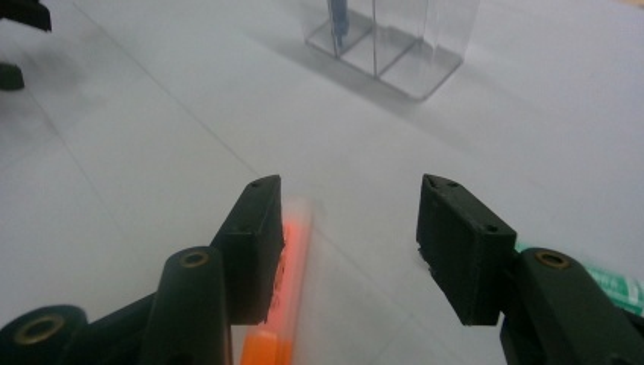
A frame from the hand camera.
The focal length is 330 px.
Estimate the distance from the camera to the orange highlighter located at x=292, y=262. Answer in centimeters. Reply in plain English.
In camera coordinates, the orange highlighter located at x=292, y=262 has a depth of 18.1 cm.
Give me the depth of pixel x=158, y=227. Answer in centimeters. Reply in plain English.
The camera sees pixel x=158, y=227 at a depth of 21.9 cm.
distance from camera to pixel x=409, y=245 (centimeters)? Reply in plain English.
Pixel x=409, y=245 appears at a camera distance of 18.9 cm.
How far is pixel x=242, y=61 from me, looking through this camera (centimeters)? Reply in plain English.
Along the camera's viewing axis, pixel x=242, y=61 is 29.1 cm out.
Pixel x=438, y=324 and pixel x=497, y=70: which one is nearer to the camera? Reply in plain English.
Looking at pixel x=438, y=324 and pixel x=497, y=70, what sits nearer the lens is pixel x=438, y=324.
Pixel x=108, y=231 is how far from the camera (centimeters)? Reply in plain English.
Pixel x=108, y=231 lies at roughly 22.3 cm from the camera.
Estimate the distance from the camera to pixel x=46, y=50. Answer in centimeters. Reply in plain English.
Relative to the camera, pixel x=46, y=50 sits at a depth of 34.1 cm.
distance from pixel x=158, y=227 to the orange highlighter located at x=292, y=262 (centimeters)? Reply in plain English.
Between pixel x=158, y=227 and the orange highlighter located at x=292, y=262, the distance is 10.1 cm.
